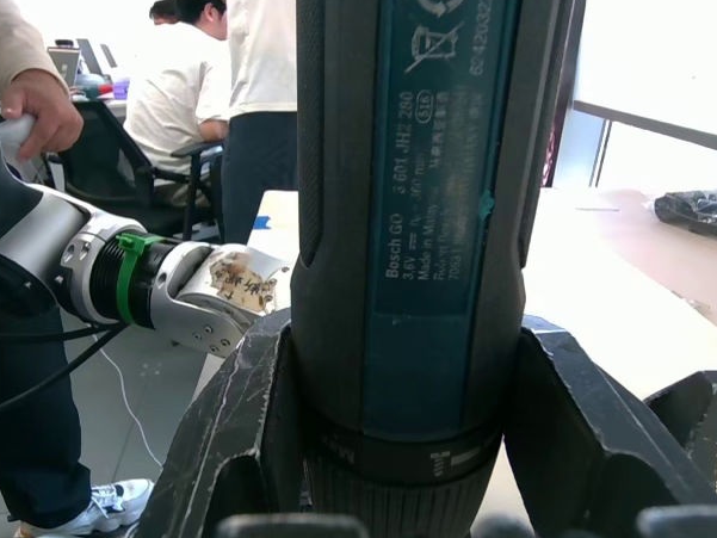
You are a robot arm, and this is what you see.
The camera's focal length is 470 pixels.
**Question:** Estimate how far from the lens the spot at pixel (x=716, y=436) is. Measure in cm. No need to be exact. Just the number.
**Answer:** 10

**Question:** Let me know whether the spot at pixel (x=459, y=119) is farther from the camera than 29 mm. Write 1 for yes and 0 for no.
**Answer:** 1

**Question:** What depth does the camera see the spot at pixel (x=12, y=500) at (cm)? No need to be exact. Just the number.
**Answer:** 80

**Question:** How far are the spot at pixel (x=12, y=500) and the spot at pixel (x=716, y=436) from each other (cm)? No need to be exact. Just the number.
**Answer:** 103

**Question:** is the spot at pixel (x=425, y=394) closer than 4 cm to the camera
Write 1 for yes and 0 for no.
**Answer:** 0

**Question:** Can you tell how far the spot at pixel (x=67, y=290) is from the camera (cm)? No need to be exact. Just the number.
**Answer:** 28

